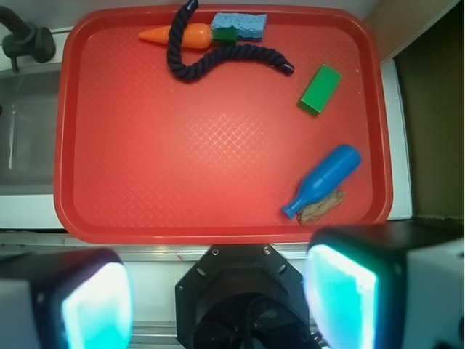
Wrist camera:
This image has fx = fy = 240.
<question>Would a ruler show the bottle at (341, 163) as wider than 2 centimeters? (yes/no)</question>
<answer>Yes.</answer>
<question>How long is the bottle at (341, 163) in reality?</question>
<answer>11.2 centimeters.</answer>
